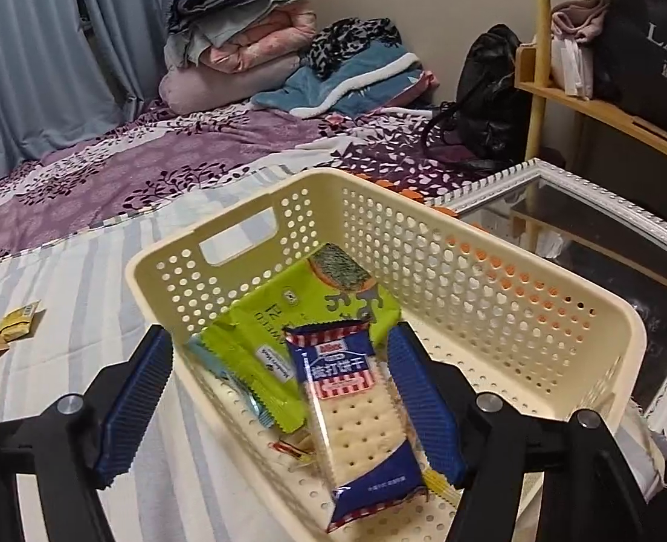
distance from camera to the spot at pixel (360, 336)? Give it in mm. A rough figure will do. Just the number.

217

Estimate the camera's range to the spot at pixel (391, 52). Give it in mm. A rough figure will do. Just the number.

1096

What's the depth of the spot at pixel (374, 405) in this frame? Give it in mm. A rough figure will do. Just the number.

189

